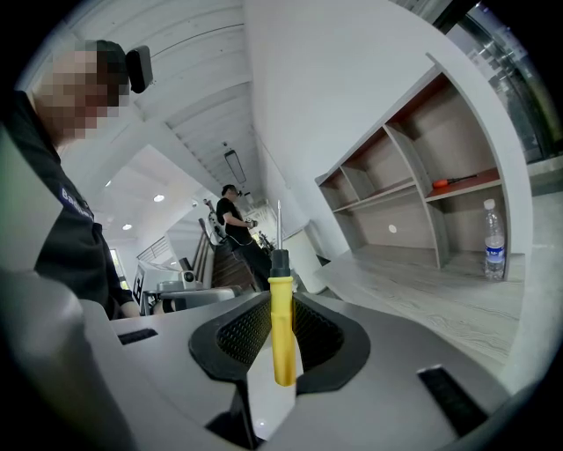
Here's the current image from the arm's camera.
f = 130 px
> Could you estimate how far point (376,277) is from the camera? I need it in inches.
19.6 inches.
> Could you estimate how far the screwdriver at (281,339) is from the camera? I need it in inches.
3.6 inches.
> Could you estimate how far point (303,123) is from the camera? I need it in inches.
32.9 inches.
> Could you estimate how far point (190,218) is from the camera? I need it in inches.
142.1 inches.
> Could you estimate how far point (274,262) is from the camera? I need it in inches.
4.4 inches.
